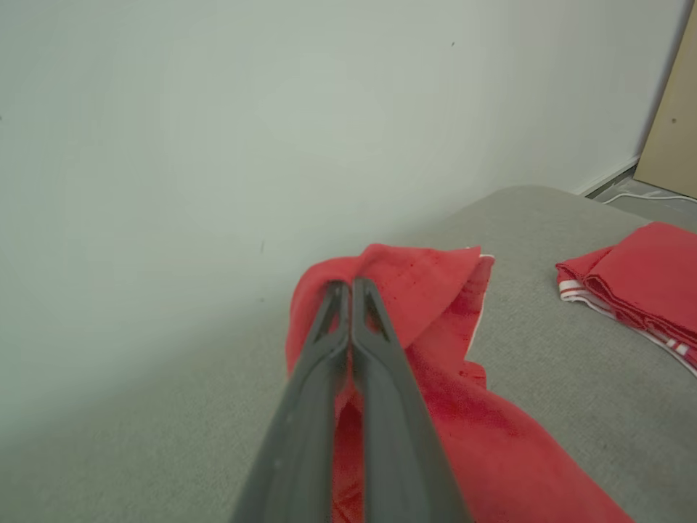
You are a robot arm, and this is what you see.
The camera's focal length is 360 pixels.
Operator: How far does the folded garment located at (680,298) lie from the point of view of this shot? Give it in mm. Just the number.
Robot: 302
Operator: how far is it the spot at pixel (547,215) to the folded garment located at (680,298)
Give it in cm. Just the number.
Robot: 21.6
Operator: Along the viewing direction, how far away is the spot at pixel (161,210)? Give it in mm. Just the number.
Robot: 405
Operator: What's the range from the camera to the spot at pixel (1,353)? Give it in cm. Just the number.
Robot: 37.6
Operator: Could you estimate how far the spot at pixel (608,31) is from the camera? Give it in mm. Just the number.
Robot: 753
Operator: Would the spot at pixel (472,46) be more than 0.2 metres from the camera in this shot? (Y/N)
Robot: Y
